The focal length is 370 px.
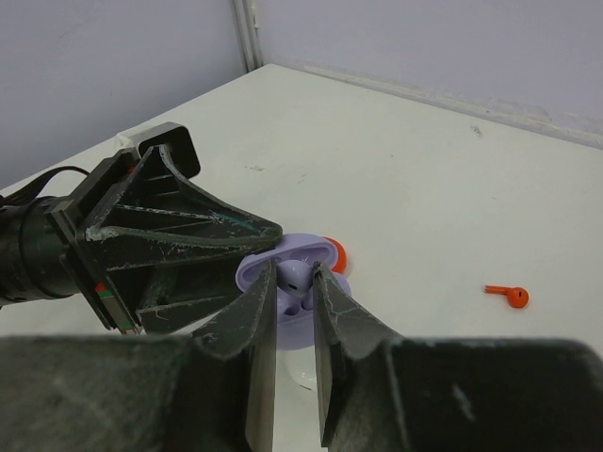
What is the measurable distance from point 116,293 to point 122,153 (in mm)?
92

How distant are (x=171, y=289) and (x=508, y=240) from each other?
1.003 ft

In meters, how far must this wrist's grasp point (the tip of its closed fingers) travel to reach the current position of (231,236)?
0.035

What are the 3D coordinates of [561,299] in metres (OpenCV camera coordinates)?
(0.209, 0.059, 0.293)

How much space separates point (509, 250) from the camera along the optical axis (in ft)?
1.098

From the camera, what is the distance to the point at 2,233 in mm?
183

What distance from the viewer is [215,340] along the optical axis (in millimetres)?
73

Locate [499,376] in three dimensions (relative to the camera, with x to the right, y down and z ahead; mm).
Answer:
(17, 13, 32)

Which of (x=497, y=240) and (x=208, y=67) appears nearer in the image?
(x=497, y=240)

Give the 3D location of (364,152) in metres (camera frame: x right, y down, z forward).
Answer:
(0.081, -0.097, 0.476)

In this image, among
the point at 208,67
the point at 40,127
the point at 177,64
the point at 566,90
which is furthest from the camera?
the point at 208,67

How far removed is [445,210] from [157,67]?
547 mm

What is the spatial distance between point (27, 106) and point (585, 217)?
28.38 inches

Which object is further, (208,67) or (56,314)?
(208,67)

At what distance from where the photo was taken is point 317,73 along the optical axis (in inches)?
26.37

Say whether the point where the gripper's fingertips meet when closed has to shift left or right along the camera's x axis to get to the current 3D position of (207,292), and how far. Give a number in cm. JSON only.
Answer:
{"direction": "left", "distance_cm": 4.3}

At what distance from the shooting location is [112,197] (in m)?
0.175

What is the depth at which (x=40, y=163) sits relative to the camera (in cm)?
57.6

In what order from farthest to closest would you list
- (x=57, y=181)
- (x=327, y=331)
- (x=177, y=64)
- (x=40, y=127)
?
1. (x=177, y=64)
2. (x=40, y=127)
3. (x=57, y=181)
4. (x=327, y=331)

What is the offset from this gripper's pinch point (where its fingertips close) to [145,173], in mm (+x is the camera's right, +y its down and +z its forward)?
(-86, -47, 56)

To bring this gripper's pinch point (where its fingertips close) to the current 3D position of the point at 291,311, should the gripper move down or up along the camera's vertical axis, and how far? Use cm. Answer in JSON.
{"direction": "down", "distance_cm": 2.0}

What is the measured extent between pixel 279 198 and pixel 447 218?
0.183m

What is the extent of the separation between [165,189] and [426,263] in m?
0.236

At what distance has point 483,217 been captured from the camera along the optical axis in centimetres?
36.9

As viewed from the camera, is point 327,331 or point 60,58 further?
point 60,58

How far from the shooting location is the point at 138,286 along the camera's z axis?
0.180m

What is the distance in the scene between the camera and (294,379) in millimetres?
269
